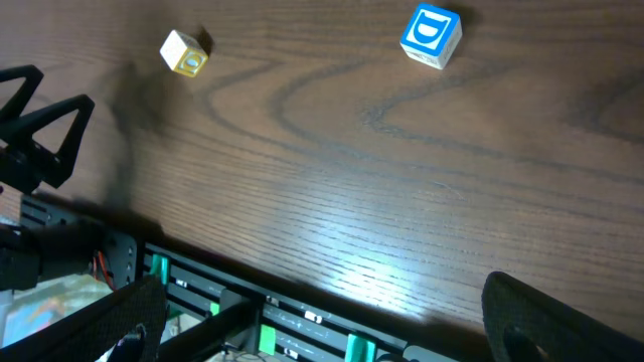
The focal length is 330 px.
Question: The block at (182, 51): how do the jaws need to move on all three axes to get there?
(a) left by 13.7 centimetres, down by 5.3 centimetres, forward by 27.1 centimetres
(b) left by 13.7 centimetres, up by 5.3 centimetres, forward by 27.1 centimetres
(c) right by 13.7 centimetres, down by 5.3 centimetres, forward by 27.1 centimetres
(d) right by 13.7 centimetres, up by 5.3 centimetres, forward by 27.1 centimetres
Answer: b

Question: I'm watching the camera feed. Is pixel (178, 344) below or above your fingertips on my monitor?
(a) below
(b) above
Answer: a

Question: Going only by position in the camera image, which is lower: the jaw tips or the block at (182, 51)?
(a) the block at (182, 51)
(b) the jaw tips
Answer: b

